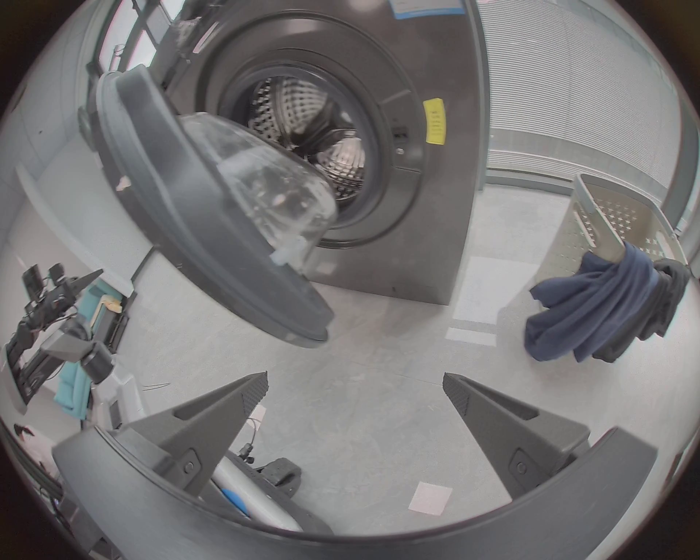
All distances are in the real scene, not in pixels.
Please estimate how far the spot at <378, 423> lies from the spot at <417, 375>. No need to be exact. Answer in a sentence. Taking depth into account, the spot at <378, 423> and the spot at <417, 375> are 0.16 m apart.
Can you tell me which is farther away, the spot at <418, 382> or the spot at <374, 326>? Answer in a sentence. Between the spot at <418, 382> and the spot at <374, 326>, the greater distance from the camera belongs to the spot at <374, 326>.
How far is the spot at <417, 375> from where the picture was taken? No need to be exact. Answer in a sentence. The distance from the camera to the spot at <417, 375> is 0.45 m.
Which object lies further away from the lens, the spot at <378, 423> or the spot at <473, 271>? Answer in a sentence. Of the spot at <378, 423> and the spot at <473, 271>, the one with the larger depth is the spot at <473, 271>.
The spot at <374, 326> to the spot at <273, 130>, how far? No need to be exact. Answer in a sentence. A straight line from the spot at <374, 326> to the spot at <273, 130> would be 0.70 m long.
